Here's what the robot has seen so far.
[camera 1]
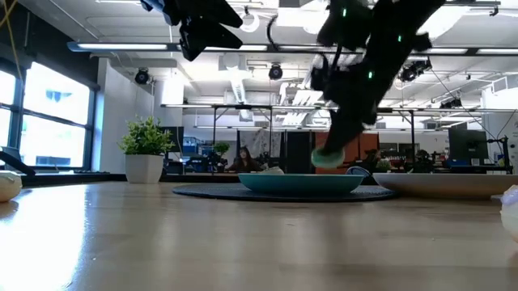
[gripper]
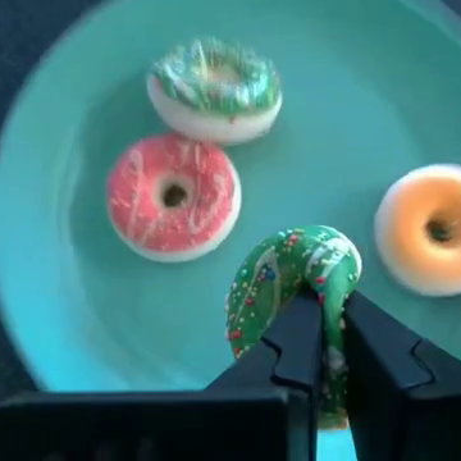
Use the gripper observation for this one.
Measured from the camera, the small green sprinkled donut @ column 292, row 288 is 9.8 centimeters away.
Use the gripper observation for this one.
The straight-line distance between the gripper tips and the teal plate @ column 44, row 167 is 11.8 centimeters.
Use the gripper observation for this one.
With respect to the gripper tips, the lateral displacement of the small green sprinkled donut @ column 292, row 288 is 1.1 centimeters left.
